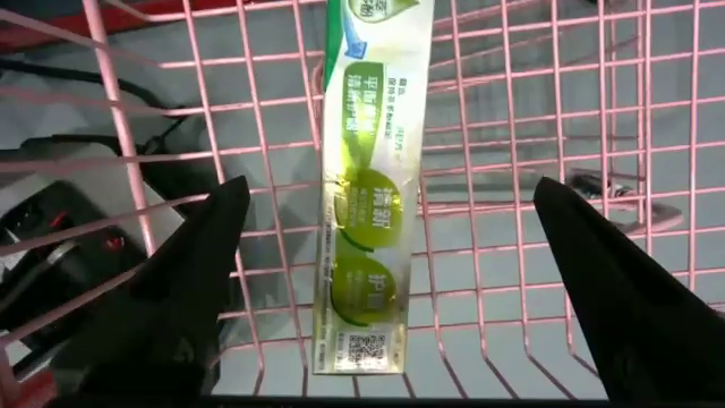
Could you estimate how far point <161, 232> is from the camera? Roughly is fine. 62 cm.
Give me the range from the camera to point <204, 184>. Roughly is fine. 79 cm.
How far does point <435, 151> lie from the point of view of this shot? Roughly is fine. 71 cm.
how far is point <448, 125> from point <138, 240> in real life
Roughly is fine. 58 cm.
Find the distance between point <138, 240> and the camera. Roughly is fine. 60 cm.
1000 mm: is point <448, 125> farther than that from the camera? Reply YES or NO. NO.
